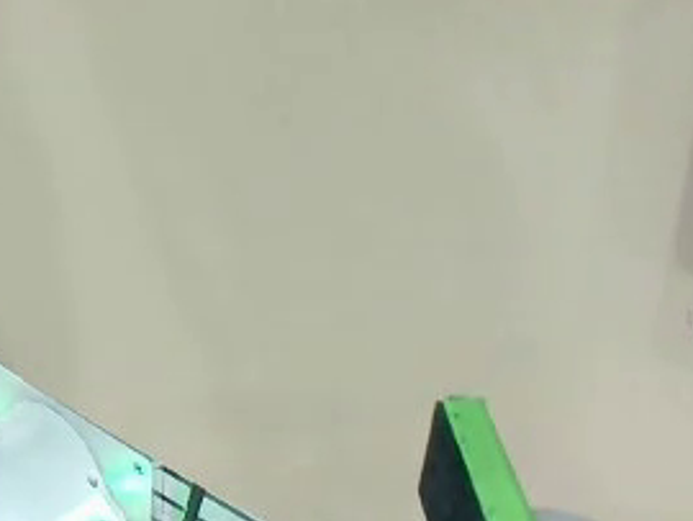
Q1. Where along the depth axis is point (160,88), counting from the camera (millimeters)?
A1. 414 mm from the camera.

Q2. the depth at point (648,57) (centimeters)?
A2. That's 29.6 cm.

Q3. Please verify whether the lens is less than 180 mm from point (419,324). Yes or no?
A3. no

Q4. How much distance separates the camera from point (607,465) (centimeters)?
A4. Around 34.9 cm.

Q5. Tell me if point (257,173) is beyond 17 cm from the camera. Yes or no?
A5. yes

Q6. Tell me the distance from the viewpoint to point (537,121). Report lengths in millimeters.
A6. That's 324 mm.

